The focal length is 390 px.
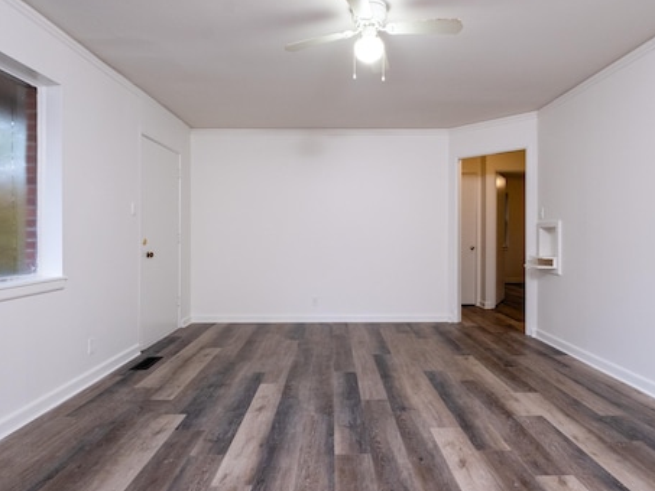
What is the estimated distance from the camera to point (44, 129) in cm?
274

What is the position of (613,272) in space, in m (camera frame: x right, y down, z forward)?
(2.33, 0.22, 3.05)

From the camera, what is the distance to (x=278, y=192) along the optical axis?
5.07 m

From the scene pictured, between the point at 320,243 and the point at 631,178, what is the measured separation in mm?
3298

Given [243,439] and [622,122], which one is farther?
[622,122]

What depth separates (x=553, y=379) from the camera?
300cm

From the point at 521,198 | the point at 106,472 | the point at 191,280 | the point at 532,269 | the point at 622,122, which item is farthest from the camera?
the point at 521,198

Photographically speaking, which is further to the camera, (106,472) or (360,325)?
(360,325)

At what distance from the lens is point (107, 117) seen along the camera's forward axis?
3.30m

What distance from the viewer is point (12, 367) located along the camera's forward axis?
234 cm

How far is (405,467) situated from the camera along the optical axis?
1.88 meters

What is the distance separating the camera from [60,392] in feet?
8.83

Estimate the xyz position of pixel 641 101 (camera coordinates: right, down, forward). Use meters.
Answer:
(2.33, -1.06, 2.76)

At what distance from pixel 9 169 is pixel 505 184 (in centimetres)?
794

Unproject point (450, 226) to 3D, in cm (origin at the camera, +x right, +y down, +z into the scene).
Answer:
(161, -25, 497)

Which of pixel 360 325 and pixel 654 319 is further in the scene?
pixel 360 325

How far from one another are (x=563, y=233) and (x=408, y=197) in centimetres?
188

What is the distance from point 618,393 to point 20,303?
3986 mm

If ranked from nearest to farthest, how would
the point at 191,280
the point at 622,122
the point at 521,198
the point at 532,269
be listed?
the point at 622,122 < the point at 532,269 < the point at 191,280 < the point at 521,198

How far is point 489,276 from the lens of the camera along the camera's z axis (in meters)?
6.06

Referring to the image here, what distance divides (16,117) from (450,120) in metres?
4.03

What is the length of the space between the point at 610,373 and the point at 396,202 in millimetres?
2895

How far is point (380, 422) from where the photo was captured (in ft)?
7.66
